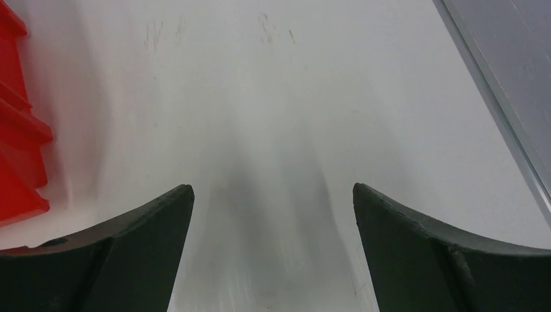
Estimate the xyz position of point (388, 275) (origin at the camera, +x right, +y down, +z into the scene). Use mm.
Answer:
(42, 44, 103)

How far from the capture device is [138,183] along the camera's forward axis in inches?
7.10

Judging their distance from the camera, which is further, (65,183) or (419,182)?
(419,182)

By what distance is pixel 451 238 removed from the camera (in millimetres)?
76

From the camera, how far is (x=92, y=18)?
219 mm

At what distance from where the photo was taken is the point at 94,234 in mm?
81

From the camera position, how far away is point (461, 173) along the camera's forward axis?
21.1 centimetres

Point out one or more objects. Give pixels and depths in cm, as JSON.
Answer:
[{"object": "metal rail", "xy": [500, 110], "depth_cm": 26.4}]

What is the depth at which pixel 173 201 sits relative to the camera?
4.70 inches

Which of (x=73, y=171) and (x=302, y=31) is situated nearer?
(x=73, y=171)

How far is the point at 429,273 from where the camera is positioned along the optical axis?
7.6cm

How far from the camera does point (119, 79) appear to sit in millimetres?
204

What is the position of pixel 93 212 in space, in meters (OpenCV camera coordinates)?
(-0.111, 0.034, 0.171)

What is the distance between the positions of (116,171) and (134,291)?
4.53 inches

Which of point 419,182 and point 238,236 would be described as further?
point 419,182

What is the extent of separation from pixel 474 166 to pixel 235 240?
0.19 m

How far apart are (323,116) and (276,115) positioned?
0.120 feet
